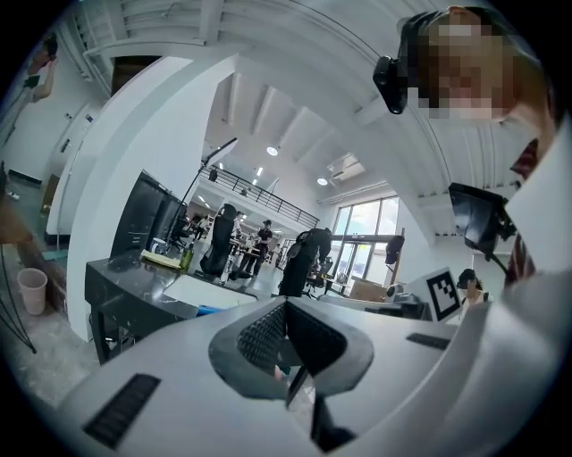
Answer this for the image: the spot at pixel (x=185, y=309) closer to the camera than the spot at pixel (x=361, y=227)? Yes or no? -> yes
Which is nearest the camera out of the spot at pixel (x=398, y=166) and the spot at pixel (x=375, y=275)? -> spot at pixel (x=398, y=166)
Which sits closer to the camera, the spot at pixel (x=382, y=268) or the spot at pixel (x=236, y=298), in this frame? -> spot at pixel (x=236, y=298)
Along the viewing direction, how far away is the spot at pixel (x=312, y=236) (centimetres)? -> 195
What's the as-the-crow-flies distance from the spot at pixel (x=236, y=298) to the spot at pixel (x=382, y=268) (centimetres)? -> 529
